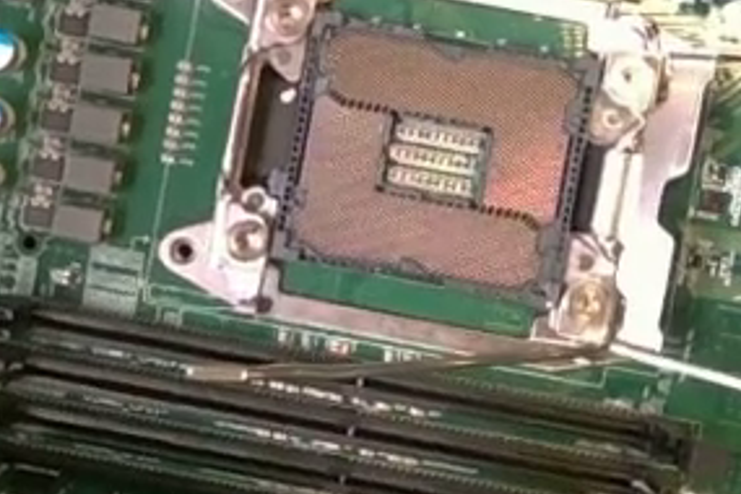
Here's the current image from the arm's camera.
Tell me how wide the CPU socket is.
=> The true width of the CPU socket is 0.057 metres.
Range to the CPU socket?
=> The CPU socket is at a depth of 0.212 metres.
